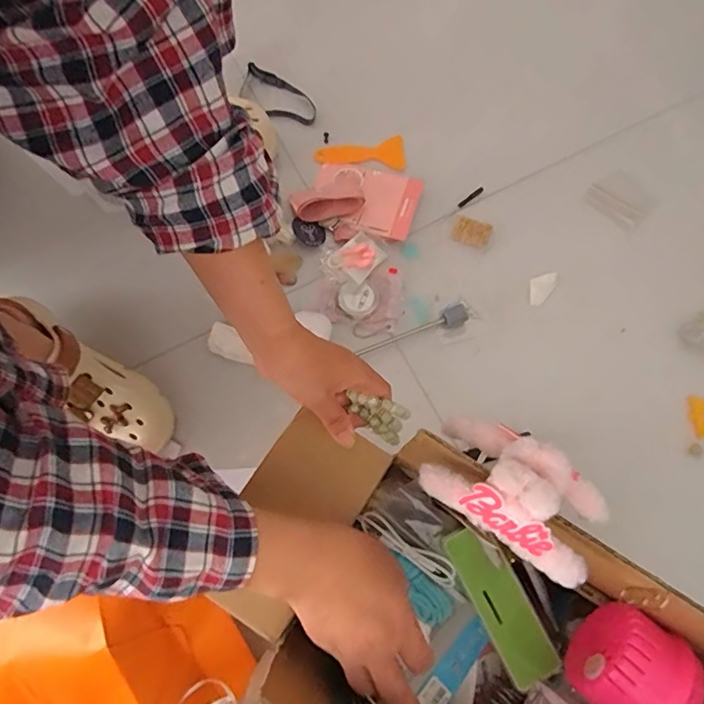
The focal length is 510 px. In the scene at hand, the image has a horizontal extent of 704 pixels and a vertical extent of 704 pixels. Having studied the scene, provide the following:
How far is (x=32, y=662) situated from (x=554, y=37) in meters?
2.195

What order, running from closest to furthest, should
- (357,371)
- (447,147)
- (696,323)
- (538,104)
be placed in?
1. (357,371)
2. (696,323)
3. (538,104)
4. (447,147)

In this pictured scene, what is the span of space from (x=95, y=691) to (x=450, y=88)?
2.373m

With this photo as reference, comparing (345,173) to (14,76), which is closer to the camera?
(14,76)

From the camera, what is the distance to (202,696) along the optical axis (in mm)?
500

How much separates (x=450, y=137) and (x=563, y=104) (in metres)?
0.510

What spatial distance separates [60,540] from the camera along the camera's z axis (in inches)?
10.43

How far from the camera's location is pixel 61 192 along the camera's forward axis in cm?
87.4

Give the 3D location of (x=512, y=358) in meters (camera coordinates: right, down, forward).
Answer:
(0.216, 0.009, 0.690)

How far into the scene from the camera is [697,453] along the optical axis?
0.603m

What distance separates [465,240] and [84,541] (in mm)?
555

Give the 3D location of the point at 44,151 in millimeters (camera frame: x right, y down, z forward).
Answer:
(-172, -112, 286)

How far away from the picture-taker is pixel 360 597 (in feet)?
1.096

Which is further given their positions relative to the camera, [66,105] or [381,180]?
[381,180]

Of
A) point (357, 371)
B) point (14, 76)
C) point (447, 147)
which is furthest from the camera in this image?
point (447, 147)

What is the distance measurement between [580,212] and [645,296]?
0.454ft

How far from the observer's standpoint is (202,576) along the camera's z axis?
306 millimetres

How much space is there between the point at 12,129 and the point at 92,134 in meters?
0.043

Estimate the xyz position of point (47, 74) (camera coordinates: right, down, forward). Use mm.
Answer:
(-154, -140, 259)

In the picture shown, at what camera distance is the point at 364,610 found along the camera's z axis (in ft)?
1.091

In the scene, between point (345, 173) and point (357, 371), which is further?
point (345, 173)

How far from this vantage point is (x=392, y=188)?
0.682 meters

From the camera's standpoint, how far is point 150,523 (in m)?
0.285
